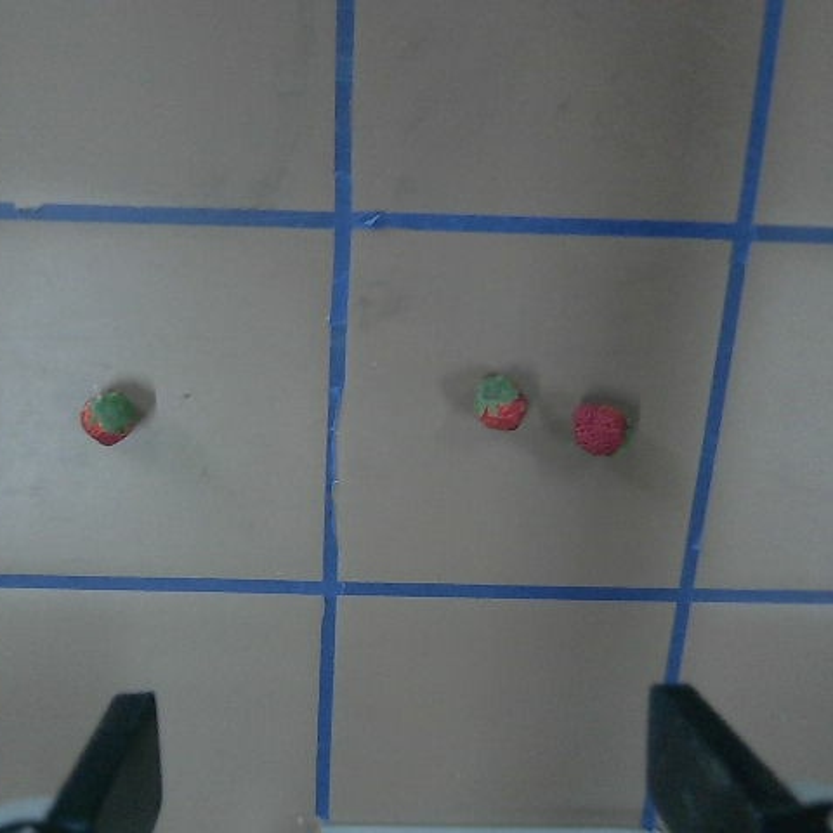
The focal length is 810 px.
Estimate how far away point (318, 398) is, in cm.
50.1
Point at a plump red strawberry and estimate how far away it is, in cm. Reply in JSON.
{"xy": [599, 424], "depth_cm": 48.1}
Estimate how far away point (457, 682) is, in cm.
55.6
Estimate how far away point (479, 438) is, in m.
0.509
